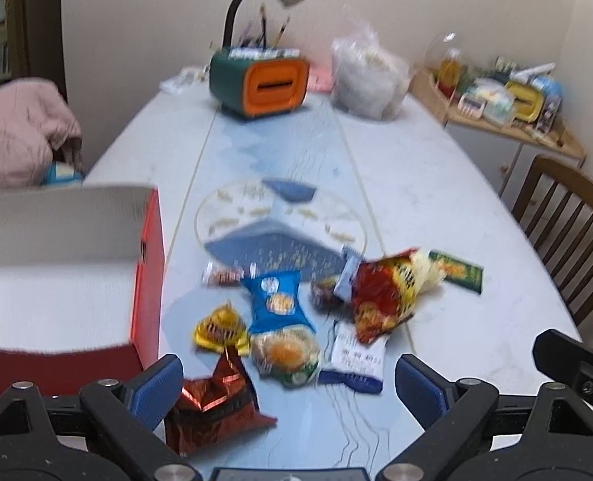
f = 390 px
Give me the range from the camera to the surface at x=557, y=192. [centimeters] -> 104.6 cm, roughly.
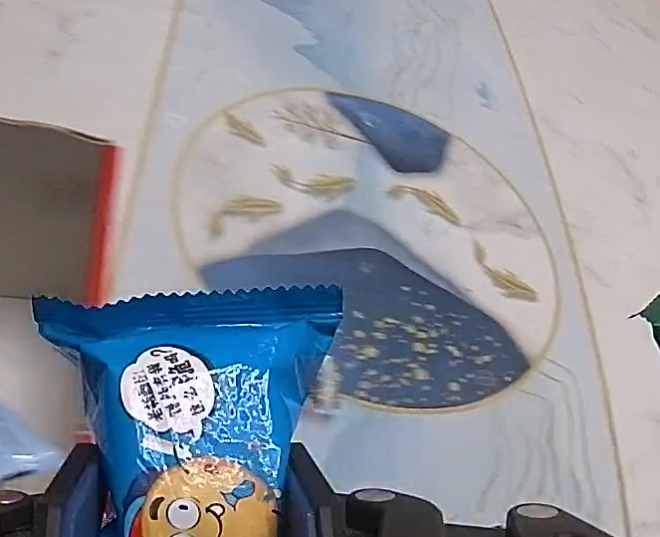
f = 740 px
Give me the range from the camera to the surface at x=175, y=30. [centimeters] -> 50.7 cm, roughly.
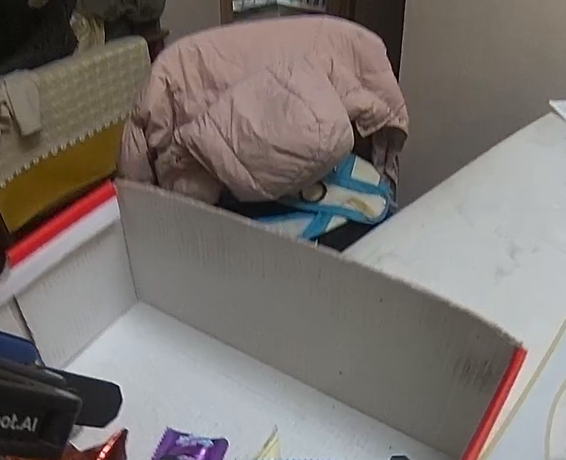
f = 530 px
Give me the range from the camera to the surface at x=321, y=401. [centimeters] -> 32.6 cm, roughly.
